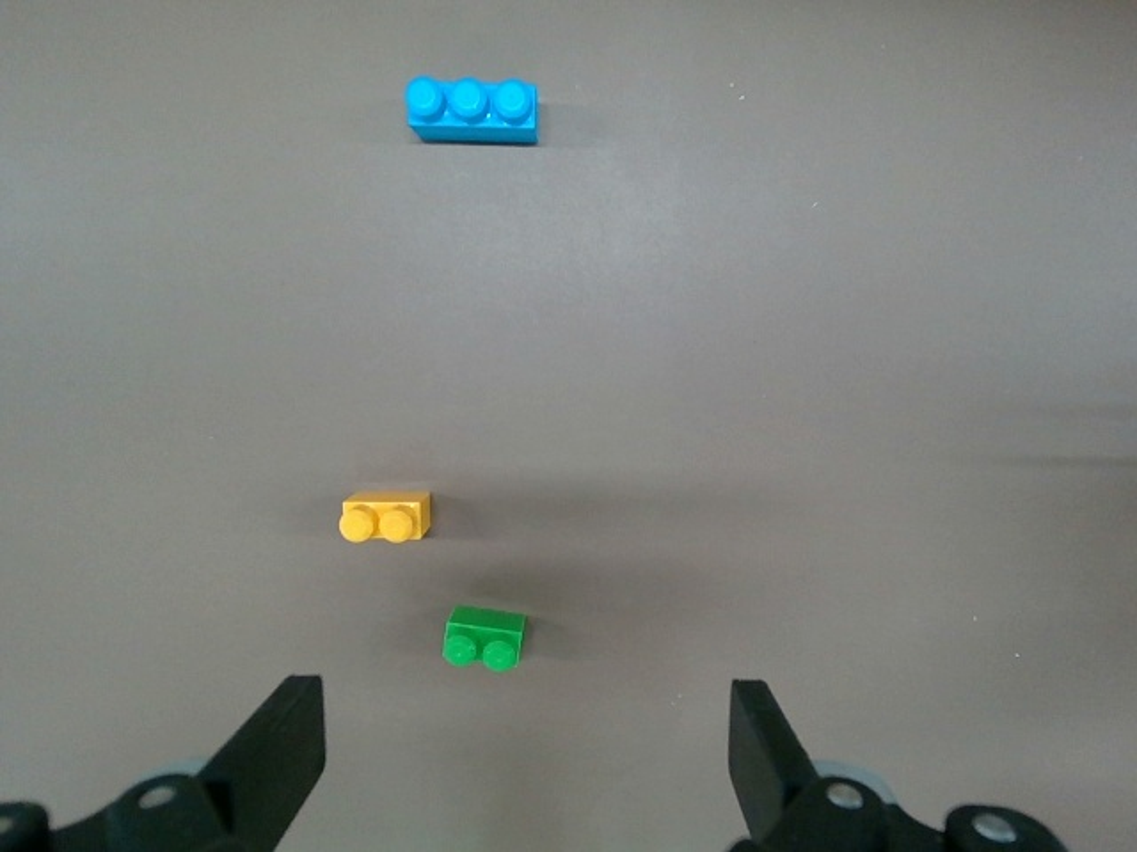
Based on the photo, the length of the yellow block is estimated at 6.6 centimeters.
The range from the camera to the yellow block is 52.8 centimeters.
